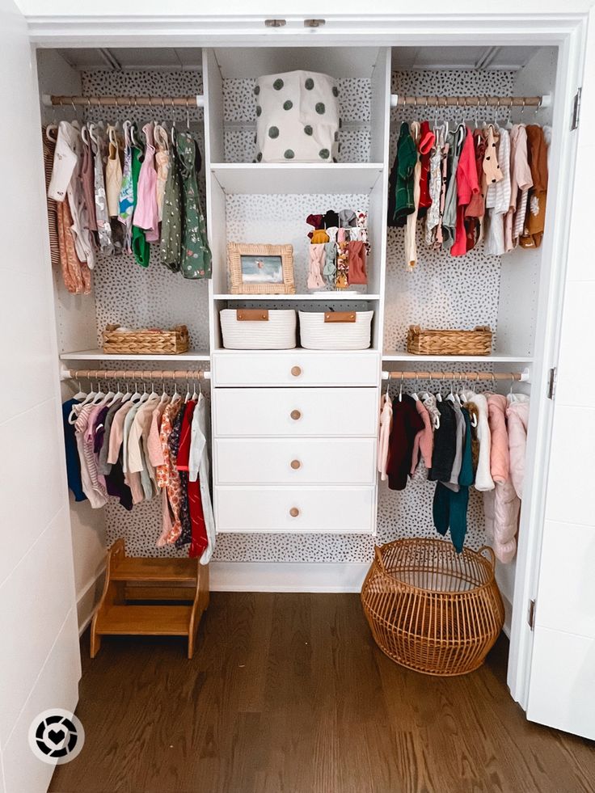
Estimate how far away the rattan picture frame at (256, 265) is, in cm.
202.5
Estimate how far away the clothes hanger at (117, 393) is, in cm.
211.3
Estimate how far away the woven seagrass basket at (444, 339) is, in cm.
206.8
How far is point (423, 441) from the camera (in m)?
2.016
